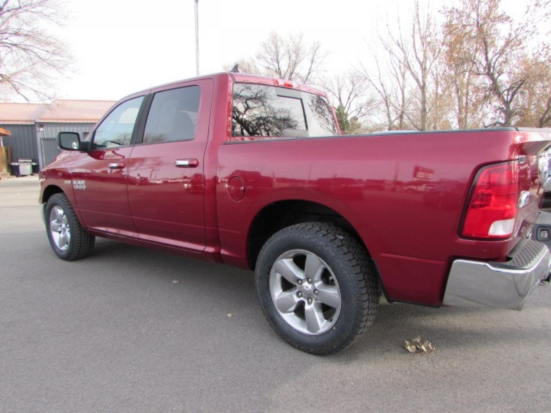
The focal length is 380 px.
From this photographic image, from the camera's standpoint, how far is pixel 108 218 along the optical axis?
4004mm

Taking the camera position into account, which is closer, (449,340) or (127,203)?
(449,340)

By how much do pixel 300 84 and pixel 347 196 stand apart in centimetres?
194

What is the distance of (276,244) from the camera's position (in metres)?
2.57

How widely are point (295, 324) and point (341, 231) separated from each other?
73 cm

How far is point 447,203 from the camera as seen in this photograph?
6.19 ft

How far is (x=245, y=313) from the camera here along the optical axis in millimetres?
3217

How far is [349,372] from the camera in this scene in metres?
2.35

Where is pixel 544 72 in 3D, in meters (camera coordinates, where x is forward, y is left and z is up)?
(13.30, -9.34, 4.65)

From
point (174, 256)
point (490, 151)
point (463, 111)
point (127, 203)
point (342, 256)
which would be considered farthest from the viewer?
point (463, 111)

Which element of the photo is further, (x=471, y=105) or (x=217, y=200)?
(x=471, y=105)

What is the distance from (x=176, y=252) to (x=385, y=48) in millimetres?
12846

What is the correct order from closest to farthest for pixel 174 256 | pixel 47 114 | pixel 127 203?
pixel 127 203
pixel 174 256
pixel 47 114

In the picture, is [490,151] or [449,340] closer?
[490,151]

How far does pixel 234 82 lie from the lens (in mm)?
3150

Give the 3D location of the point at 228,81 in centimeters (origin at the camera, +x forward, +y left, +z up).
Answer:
(310, 38, 101)

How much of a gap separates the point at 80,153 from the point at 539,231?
170 inches

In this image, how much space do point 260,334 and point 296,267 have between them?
0.66 meters

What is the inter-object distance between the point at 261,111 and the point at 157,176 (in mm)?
1067

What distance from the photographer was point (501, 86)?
1448 cm

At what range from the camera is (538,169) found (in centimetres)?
232

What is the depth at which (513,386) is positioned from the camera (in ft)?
7.14

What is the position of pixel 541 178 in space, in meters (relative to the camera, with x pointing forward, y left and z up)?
(2.44, -1.69, 0.18)
